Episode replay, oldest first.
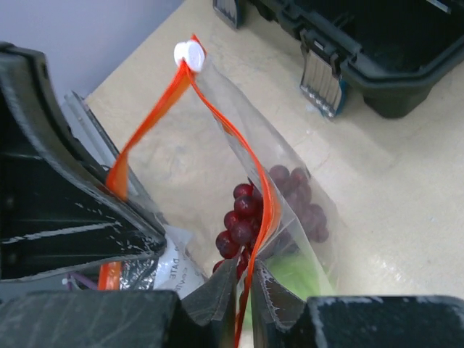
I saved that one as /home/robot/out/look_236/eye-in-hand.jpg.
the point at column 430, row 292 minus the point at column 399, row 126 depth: -5.8cm
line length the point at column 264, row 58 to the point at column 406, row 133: 22.2cm
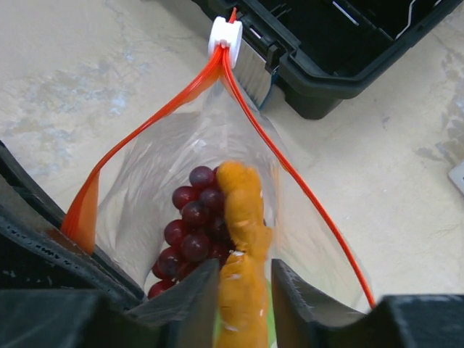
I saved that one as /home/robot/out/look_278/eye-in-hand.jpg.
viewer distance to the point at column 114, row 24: 41.2cm
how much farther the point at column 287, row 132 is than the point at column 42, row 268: 28.9cm
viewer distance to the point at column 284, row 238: 34.3cm
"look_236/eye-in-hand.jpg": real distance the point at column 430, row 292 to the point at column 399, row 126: 18.4cm
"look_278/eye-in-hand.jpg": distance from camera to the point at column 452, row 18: 42.7cm
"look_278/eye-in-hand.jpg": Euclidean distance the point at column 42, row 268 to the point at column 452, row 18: 55.5cm
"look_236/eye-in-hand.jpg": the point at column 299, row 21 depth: 32.7cm
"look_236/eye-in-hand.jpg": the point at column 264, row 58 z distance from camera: 45.9cm
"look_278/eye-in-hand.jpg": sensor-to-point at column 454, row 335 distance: 2.9cm
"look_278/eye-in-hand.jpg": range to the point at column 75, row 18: 41.3cm
